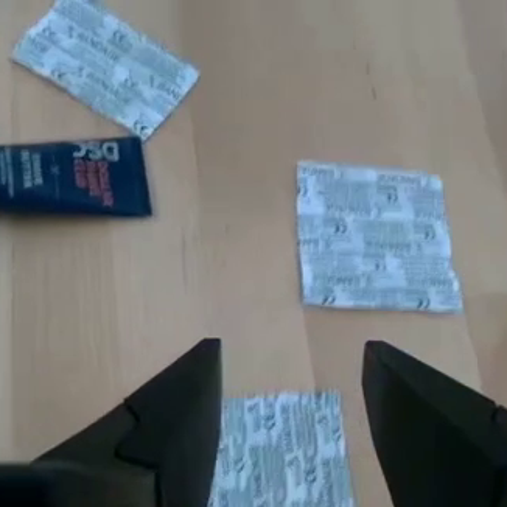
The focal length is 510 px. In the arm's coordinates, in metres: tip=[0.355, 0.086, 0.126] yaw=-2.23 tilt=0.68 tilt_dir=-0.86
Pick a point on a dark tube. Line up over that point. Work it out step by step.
Dark tube: pixel (61, 178)
Going straight down, the gripper lands at: (225, 402)
Offset right in the picture ≈ -0.083 m
Offset up in the picture ≈ 0.102 m
Picture right, in the arm's axes = (cos(yaw), sin(yaw)) = (cos(-2.23), sin(-2.23)) = (-0.612, -0.790)
Picture up, in the arm's axes = (-sin(yaw), cos(yaw)) = (0.790, -0.612)
Move = offset right × picture right + offset up × picture up = -0.083 × (-0.612, -0.790) + 0.102 × (0.790, -0.612) = (0.131, 0.003) m
Target = tip + move = (0.355, 0.086) + (0.131, 0.003) = (0.486, 0.089) m
Length of the move = √(0.131² + 0.003²) = 0.131 m
Already lined up (within 0.02 m)? 0.131 ≥ 0.02, so no
